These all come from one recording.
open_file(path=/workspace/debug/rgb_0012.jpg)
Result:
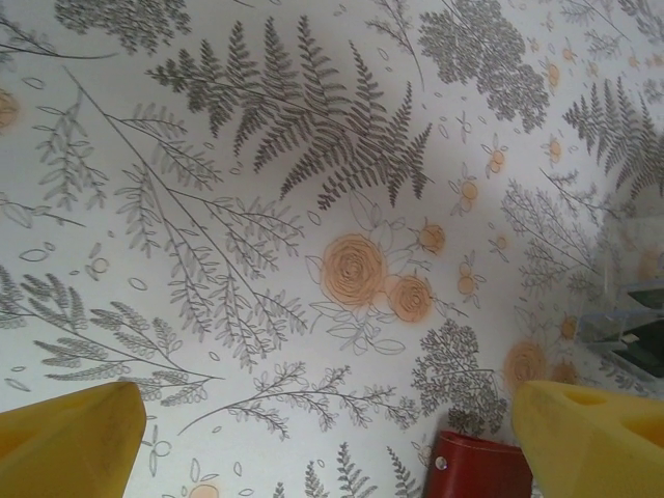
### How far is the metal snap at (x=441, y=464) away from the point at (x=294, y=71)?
232mm

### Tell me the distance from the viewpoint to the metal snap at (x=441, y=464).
227mm

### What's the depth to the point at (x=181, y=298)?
184mm

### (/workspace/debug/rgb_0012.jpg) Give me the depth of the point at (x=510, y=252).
274mm

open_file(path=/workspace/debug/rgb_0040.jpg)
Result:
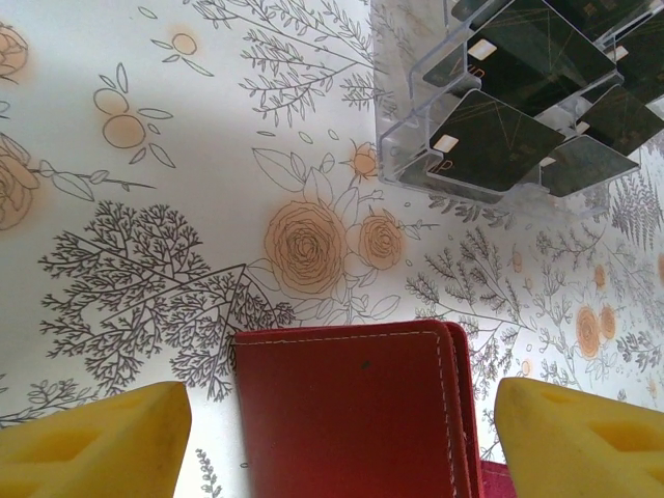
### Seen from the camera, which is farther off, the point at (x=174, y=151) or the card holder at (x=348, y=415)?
The point at (x=174, y=151)

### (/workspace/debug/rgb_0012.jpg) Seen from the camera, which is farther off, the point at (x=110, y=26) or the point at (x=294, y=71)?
The point at (x=294, y=71)

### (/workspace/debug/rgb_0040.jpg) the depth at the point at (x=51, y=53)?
121mm

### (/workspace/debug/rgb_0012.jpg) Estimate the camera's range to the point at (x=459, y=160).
260mm

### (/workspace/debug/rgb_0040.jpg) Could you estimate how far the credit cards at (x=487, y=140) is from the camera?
196mm

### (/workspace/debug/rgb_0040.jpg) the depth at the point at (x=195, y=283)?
139mm

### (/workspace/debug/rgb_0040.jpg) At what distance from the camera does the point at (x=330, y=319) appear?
170mm

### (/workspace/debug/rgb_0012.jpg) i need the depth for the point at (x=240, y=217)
197mm

